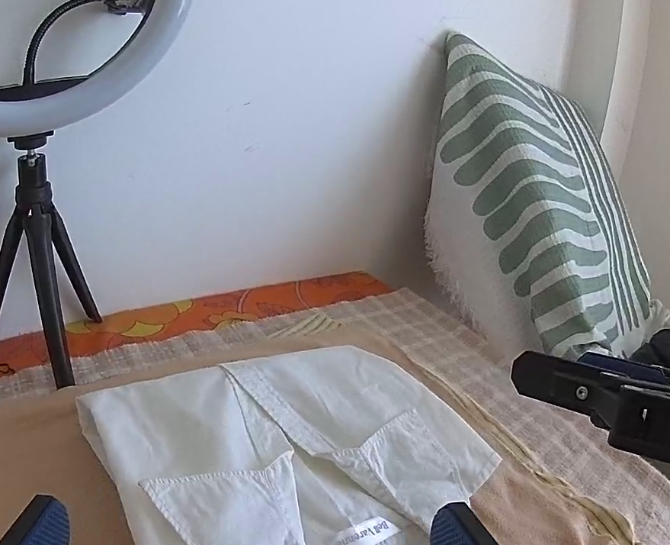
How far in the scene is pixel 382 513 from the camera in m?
0.27

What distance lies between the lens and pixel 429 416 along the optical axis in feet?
1.16

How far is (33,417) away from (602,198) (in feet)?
3.11

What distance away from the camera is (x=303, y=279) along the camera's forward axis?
648 mm

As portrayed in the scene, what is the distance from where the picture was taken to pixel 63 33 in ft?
1.04

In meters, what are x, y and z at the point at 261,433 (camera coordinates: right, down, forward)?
(-0.047, 0.106, 0.292)

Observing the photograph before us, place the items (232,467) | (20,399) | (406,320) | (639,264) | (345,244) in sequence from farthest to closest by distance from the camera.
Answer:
(639,264), (345,244), (406,320), (20,399), (232,467)

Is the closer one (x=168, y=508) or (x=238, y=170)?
(x=168, y=508)

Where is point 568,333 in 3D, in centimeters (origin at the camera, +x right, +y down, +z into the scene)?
(31.0, 6.5, 55.9)

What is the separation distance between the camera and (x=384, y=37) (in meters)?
0.57

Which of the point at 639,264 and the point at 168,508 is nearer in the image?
the point at 168,508

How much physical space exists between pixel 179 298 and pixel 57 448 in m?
0.27

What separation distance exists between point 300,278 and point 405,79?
324 mm

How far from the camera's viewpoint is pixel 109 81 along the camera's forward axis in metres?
0.31

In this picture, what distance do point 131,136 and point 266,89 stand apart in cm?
15.9

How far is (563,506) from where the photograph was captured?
1.067ft

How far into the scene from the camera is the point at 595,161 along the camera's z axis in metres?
0.83

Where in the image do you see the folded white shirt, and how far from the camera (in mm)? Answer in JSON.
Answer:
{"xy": [285, 456], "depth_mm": 277}
